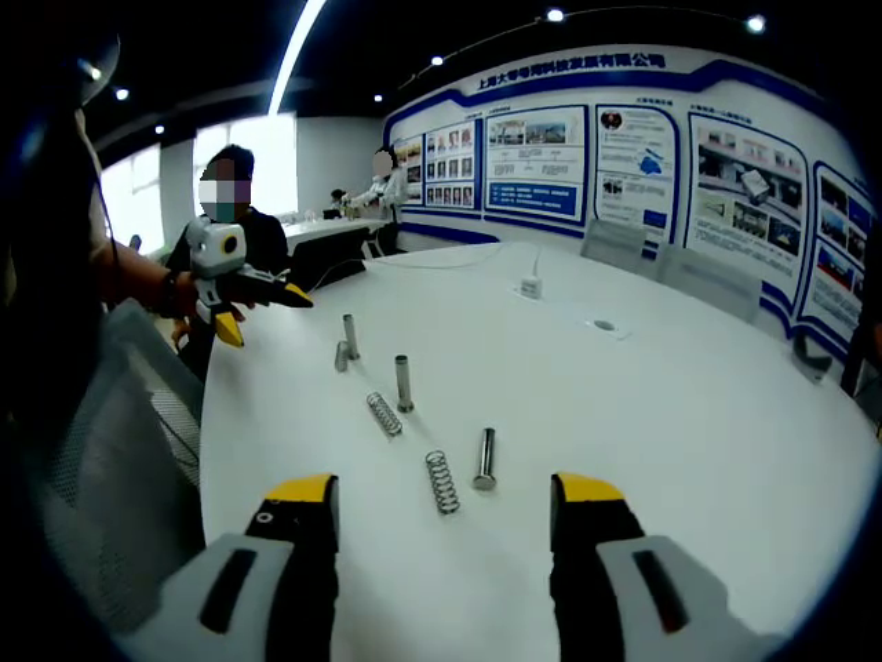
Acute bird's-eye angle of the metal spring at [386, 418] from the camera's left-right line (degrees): 55
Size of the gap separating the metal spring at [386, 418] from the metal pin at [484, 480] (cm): 7.1
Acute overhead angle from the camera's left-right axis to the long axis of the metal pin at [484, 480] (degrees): 83
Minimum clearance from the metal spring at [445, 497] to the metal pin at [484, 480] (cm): 1.3
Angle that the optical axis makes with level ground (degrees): 26
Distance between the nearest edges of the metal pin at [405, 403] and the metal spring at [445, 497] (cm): 5.8
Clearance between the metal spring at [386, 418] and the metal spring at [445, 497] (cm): 3.6
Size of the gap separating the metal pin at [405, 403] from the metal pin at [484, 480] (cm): 7.6
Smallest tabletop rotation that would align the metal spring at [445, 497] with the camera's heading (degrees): 13
